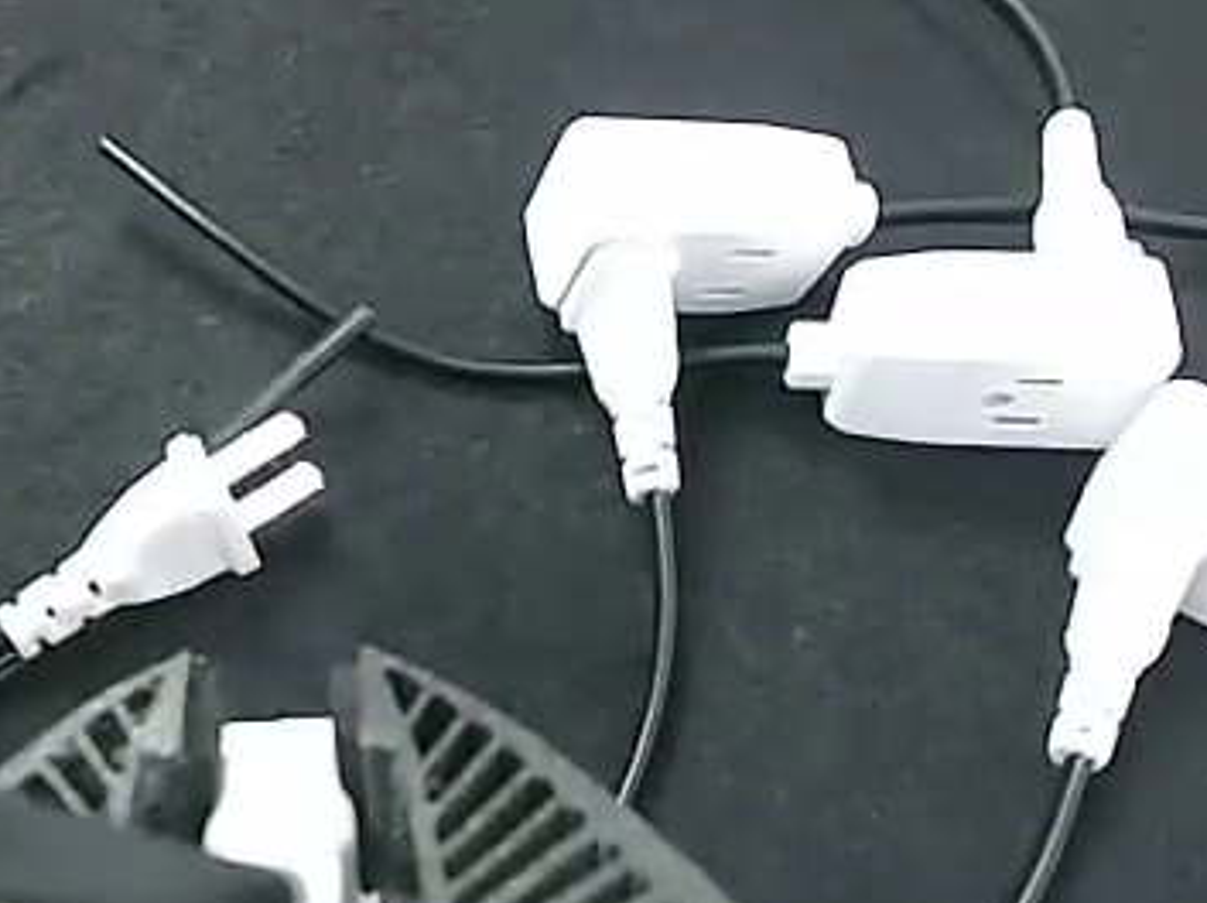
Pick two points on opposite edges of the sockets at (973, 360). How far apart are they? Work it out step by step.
True span ~ 4.9 cm
Opposite edges: (868, 437), (1133, 244)
Span in pixels = sqrt((1133 - 868)**2 + (437 - 244)**2) = 328 px
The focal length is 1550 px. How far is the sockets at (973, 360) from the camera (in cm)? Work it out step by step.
Depth = focal length * true span / span in pixels = 1550 * 4.9 / 328 = 23.2 cm
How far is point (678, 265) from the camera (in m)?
0.240
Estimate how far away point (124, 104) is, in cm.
29.0
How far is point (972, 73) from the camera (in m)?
0.299
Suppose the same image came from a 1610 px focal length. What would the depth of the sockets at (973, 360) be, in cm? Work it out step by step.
Depth = focal length * true span / span in pixels = 1610 * 4.9 / 328 = 24.1 cm
